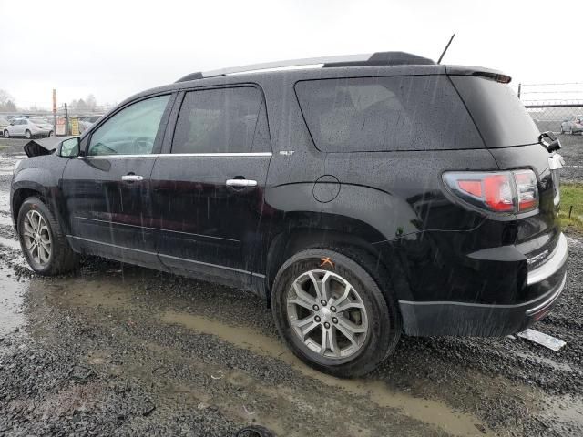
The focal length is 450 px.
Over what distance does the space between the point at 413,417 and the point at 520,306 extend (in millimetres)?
810

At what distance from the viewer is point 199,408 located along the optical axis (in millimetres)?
2420

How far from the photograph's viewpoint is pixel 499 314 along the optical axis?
2299mm

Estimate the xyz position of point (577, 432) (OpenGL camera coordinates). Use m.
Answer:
(1.44, -1.08, -2.24)

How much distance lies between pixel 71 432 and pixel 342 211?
5.93 ft

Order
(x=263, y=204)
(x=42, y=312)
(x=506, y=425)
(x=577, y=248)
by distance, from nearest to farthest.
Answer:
(x=506, y=425) < (x=263, y=204) < (x=42, y=312) < (x=577, y=248)

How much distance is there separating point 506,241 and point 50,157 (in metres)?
4.08

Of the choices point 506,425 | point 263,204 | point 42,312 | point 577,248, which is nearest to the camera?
point 506,425

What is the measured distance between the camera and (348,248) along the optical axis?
262 cm

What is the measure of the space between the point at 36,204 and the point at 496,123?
4131 millimetres

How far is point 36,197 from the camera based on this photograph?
175 inches

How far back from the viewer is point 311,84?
111 inches

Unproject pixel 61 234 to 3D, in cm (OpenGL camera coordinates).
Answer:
(-221, -15, -429)

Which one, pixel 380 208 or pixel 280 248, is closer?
pixel 380 208

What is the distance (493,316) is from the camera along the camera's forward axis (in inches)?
91.0

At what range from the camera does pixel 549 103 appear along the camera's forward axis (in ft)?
40.2

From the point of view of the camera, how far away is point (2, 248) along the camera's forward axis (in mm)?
5344

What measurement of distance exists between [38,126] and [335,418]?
3344 cm

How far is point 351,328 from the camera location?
263 centimetres

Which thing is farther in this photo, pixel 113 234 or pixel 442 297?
pixel 113 234

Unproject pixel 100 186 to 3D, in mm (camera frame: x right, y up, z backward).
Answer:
(-1637, 277, -3818)

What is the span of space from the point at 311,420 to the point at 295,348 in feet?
1.91

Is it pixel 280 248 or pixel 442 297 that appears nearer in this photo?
pixel 442 297
